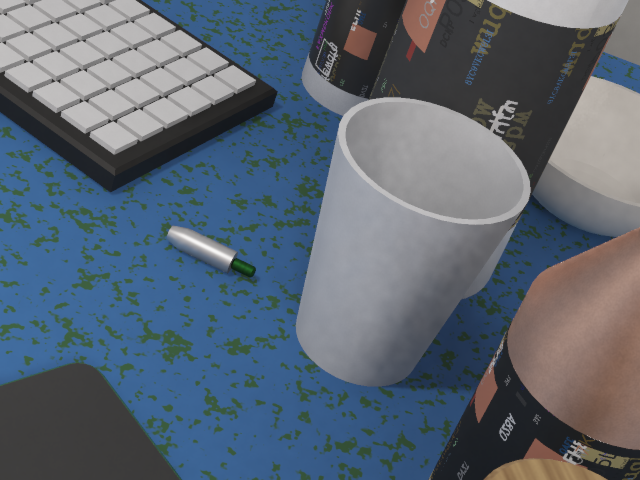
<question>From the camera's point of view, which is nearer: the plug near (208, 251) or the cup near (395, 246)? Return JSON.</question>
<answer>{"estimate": "cup"}</answer>
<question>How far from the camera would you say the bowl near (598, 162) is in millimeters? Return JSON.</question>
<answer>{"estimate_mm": 751}</answer>
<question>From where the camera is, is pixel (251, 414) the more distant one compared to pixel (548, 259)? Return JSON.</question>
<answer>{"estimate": false}</answer>
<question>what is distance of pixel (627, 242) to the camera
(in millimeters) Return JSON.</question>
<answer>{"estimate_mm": 409}</answer>
